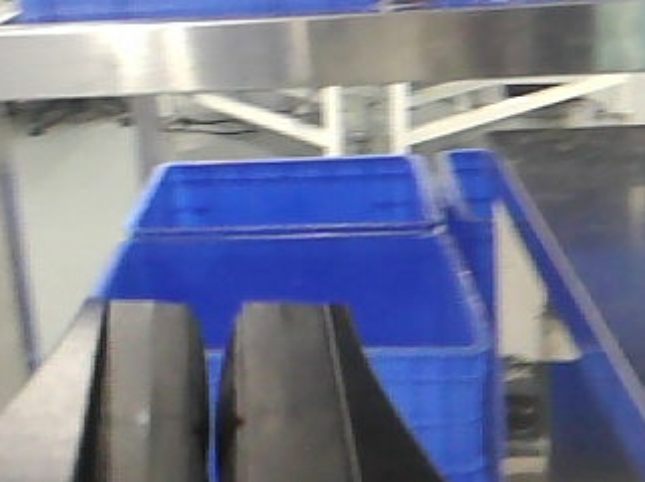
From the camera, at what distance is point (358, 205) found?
1.592 m

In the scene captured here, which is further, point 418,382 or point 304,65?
point 418,382

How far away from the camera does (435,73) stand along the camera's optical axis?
0.812 meters

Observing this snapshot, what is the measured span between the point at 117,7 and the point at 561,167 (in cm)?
39.2

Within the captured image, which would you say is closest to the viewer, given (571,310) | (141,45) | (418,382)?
(571,310)

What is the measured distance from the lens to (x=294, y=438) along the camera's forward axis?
0.090 metres

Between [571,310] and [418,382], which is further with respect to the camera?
[418,382]

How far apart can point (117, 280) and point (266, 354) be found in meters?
1.120

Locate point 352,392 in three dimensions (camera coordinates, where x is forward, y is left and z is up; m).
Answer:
(0.097, -0.003, -0.014)

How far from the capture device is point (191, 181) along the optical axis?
1.582m

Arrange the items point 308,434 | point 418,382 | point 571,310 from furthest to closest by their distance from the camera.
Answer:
point 418,382
point 571,310
point 308,434

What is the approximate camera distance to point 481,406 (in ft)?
3.313

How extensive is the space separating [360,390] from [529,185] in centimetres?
64.1

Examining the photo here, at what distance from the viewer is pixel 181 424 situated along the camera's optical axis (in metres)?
0.096

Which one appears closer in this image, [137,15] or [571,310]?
[571,310]

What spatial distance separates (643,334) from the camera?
0.525m

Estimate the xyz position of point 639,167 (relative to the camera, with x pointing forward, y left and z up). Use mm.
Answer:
(746, -223, 54)

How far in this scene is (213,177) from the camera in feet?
5.179

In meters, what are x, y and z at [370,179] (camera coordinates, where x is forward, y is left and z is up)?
(1.580, -0.075, 0.097)

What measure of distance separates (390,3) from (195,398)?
81.6cm

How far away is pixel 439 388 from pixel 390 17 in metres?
0.386

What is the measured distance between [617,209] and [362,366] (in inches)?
23.63

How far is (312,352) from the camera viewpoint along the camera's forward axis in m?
0.102
